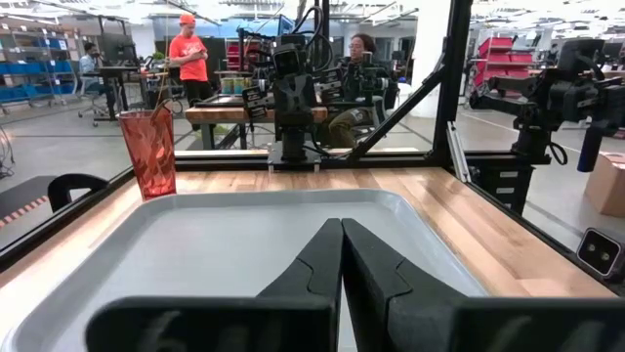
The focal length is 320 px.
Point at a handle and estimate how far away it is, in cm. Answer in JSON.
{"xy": [70, 181], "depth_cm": 58.1}
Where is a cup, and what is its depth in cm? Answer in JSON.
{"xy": [146, 130], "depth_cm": 54.9}
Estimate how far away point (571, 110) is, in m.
0.591
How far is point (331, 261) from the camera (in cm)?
7.3
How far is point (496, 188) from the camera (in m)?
0.778
